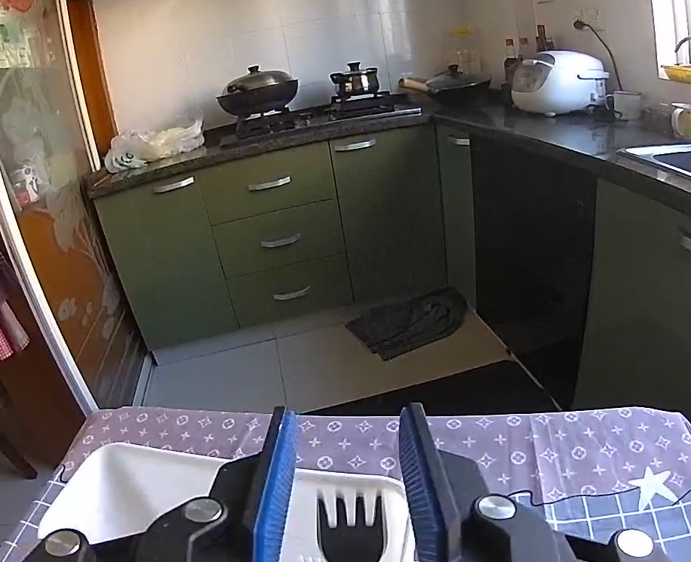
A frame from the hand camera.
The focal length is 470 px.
Q1. Please determine how far apart the spot at pixel <207, 381> and the spot at pixel <122, 171> are.
(A) 0.88 m
(B) 0.54 m
A1. (A) 0.88 m

Q2. Who's farther from the camera here, the spot at pixel <557, 272> or the spot at pixel <407, 246>?
(A) the spot at pixel <407, 246>
(B) the spot at pixel <557, 272>
A2. (A) the spot at pixel <407, 246>

Q3. depth check: the spot at pixel <10, 437> vs the spot at pixel <44, 215>, which is farther
(A) the spot at pixel <44, 215>
(B) the spot at pixel <10, 437>
A3. (B) the spot at pixel <10, 437>

Q4. Compare the spot at pixel <66, 274> with the spot at pixel <207, 381>: which one is closer to the camera?
(A) the spot at pixel <66, 274>
(B) the spot at pixel <207, 381>
A4. (A) the spot at pixel <66, 274>

Q5. Estimate the distance between the camera and the spot at pixel <122, 171>.
(A) 1.61 m
(B) 3.44 m
A5. (A) 1.61 m

Q6. how far the spot at pixel <557, 272> from the spot at pixel <44, 215>
(A) 1.43 m
(B) 2.35 m
(C) 3.89 m
A6. (A) 1.43 m

Q7. Judging from the image, how far is the spot at pixel <407, 246> from the spot at pixel <10, 437>?
(A) 1.77 m
(B) 3.11 m
A7. (A) 1.77 m

